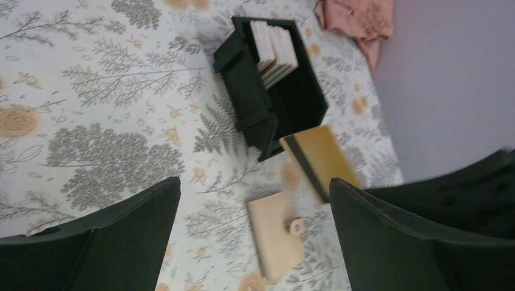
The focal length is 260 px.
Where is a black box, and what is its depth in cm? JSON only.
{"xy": [281, 110], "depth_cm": 43.8}
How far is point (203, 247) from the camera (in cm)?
30.8
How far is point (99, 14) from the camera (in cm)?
29.7
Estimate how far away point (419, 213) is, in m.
0.200
